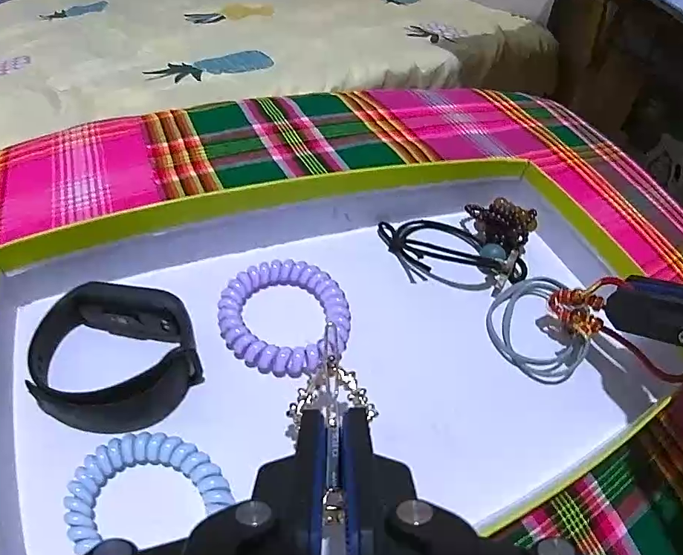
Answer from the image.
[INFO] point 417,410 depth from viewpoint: 16.0 cm
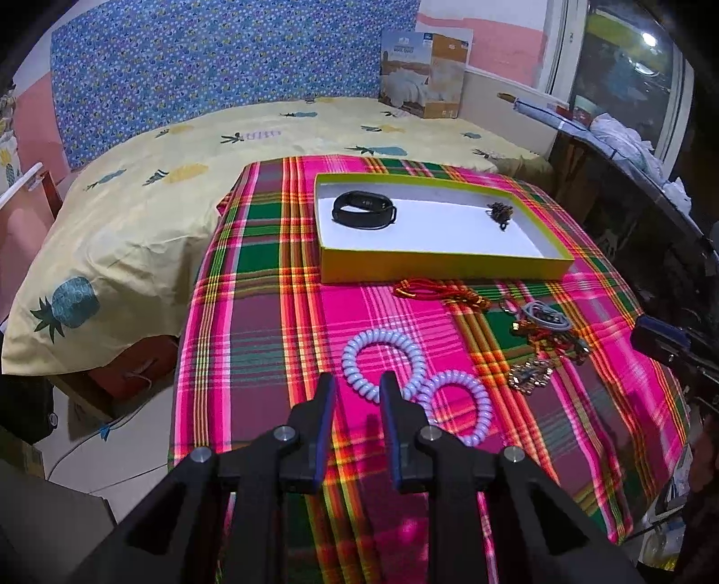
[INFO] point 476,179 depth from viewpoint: 42.0 cm
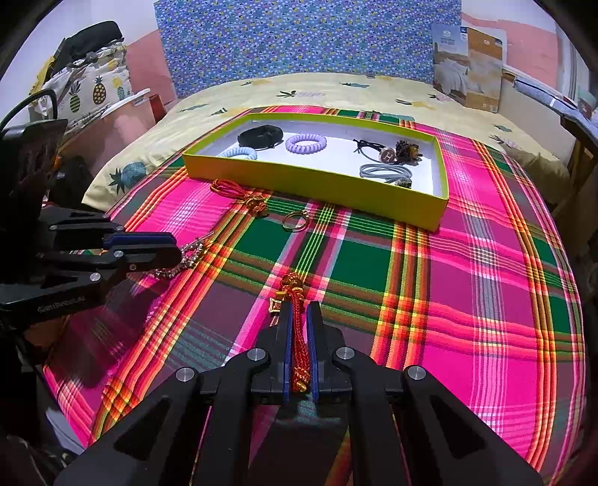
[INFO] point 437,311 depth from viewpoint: 12.4 cm
